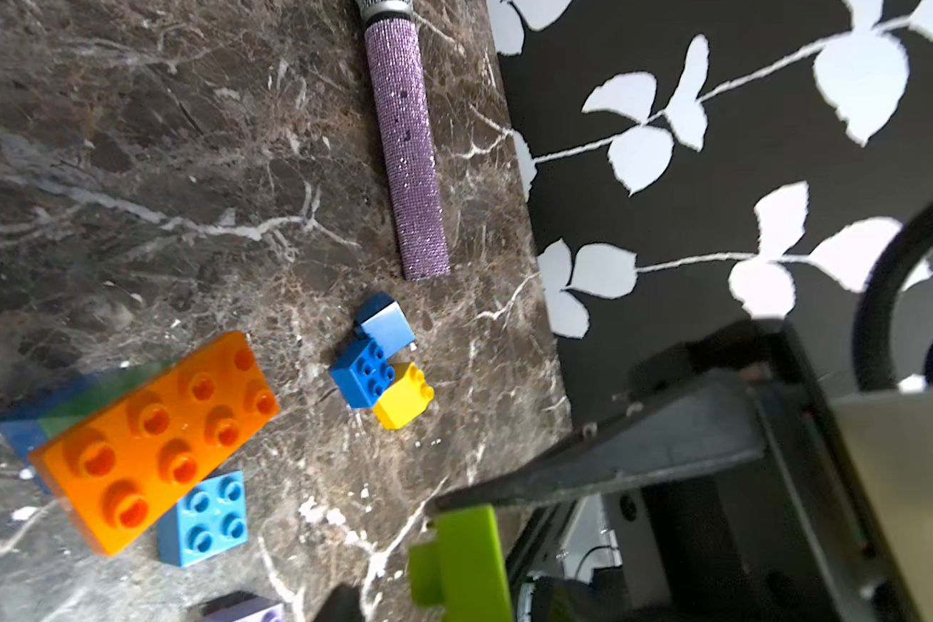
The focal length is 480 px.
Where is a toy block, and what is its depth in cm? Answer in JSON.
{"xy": [130, 458], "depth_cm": 13.2}
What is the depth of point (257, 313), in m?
0.274
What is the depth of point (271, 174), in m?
0.294
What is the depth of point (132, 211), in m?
0.223
